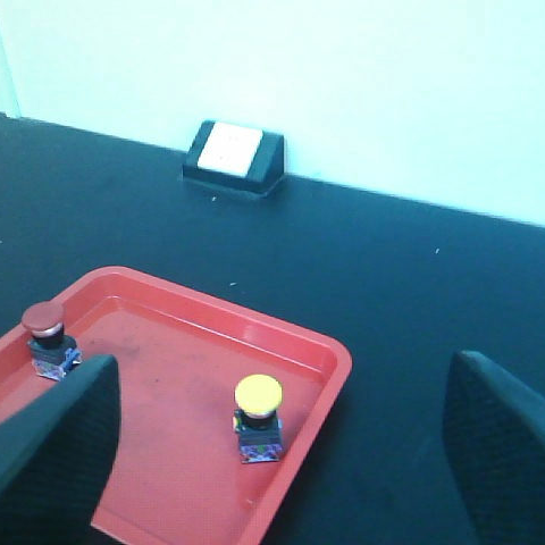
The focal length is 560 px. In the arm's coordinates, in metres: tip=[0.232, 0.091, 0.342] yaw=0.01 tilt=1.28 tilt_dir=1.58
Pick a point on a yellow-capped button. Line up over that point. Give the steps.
Yellow-capped button: pixel (258, 392)
Going straight down, the gripper lands: below the image
Error right in the image ≈ -0.013 m
Error up in the image ≈ 0.215 m
Image right, in the arm's axes = (cos(yaw), sin(yaw)) = (cos(0.01), sin(0.01)) = (1.000, 0.010)
Image up, in the arm's axes = (-sin(yaw), cos(yaw)) = (-0.010, 1.000)
Move = error right × image right + error up × image up = -0.013 × (1.000, 0.010) + 0.215 × (-0.010, 1.000) = (-0.015, 0.215) m
Target = tip + move = (0.232, 0.091) + (-0.015, 0.215) = (0.217, 0.306) m
Distance to move = √((-0.015)² + 0.215²) = 0.216 m
Lined up before moving (within 0.02 m)? 0.216 ≥ 0.02, so no
